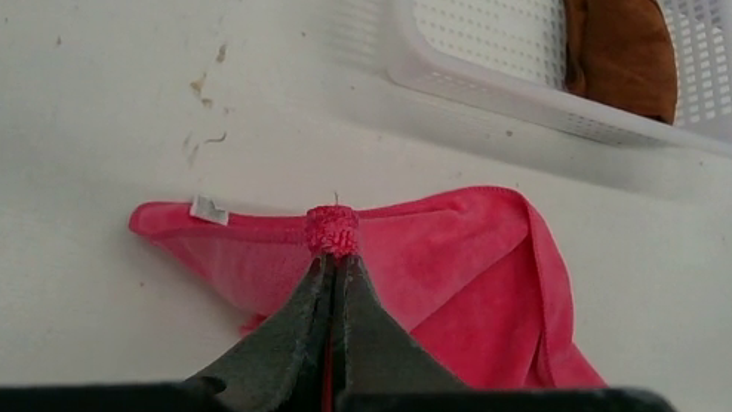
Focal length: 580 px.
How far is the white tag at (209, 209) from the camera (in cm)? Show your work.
Physical size ≈ 2.5 cm
Endpoints: (191, 204), (228, 215)
Apparent size = sqrt((228 - 191)^2 + (215 - 204)^2) = 39 px
Depth = focal length * physical size / apparent size = 580 * 2.5 / 39 = 37.2 cm
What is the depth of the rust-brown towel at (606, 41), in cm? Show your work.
Physical size ≈ 9.0 cm
Endpoints: (567, 43), (669, 38)
Apparent size = sqrt((669 - 567)^2 + (43 - 38)^2) = 102 px
Depth = focal length * physical size / apparent size = 580 * 9.0 / 102 = 51.2 cm
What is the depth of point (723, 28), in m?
0.528
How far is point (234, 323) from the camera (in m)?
0.377
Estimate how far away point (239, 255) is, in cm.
34.9
